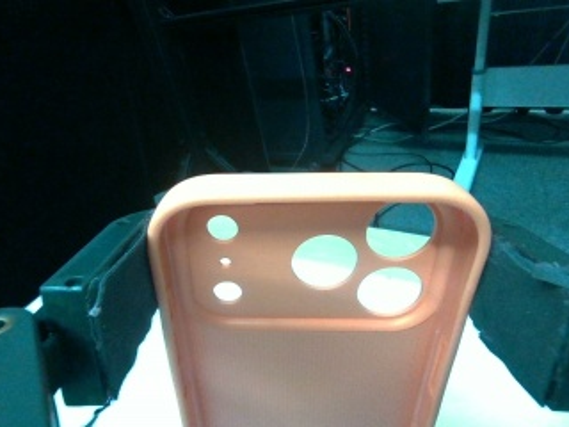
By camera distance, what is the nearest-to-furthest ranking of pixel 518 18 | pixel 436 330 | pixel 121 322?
pixel 121 322, pixel 436 330, pixel 518 18

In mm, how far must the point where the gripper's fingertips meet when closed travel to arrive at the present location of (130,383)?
323

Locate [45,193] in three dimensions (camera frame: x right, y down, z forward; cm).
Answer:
(-70.3, -6.0, 110.3)

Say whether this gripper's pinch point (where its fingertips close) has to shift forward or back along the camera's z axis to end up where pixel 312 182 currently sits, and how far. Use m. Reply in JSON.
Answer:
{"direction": "back", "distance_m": 0.032}

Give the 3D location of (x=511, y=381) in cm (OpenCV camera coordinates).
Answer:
(17.3, 12.9, 30.1)

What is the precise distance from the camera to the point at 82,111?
118.8cm

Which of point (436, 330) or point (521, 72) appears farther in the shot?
point (521, 72)

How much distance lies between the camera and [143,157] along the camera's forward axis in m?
1.45

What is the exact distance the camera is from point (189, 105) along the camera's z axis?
146.9 cm

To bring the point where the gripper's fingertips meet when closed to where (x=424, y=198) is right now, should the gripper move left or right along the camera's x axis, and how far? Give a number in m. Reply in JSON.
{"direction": "right", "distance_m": 0.024}

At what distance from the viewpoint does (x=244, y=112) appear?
1.48 metres

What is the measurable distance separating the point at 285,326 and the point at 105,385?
0.147 feet

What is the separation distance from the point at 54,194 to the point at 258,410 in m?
1.23

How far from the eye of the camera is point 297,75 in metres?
1.43

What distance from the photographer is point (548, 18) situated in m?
1.50

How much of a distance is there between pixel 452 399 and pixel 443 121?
189.3 cm

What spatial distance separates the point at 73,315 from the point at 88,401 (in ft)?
0.06

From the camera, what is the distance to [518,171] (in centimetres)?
155.0

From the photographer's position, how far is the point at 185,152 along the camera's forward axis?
5.170 ft

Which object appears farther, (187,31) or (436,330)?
(187,31)

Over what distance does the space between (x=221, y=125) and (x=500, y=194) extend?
109.7cm

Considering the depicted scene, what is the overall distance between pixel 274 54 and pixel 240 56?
0.13 m

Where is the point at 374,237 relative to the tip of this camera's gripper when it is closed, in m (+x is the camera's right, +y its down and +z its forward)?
(0.107, 0.024, 0.373)

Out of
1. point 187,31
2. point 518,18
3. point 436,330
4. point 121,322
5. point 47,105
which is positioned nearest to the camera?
point 121,322

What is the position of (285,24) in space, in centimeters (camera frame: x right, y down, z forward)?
(0.2, -64.0, 130.1)

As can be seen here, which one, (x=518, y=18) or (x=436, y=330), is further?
(x=518, y=18)

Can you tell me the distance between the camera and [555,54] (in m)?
1.56
